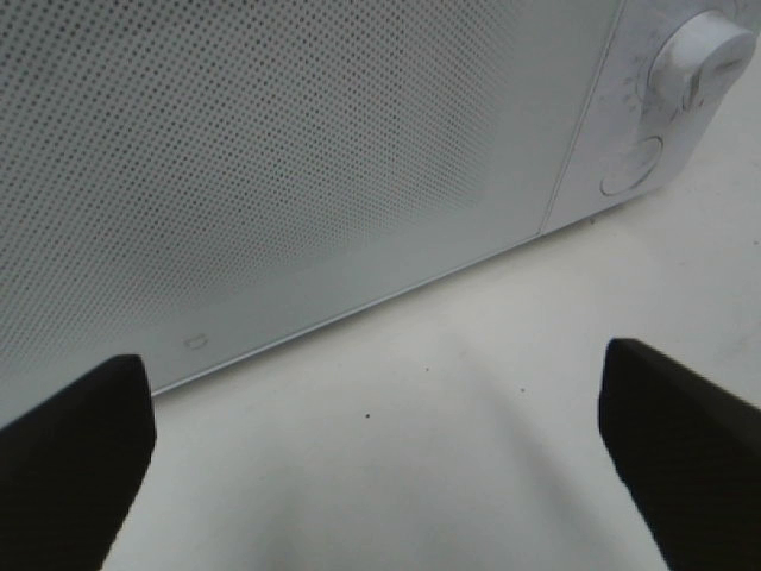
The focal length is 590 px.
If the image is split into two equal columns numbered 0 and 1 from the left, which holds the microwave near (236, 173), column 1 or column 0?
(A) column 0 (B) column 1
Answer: (A) column 0
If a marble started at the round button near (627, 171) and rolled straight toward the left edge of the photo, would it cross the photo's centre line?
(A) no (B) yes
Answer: (B) yes
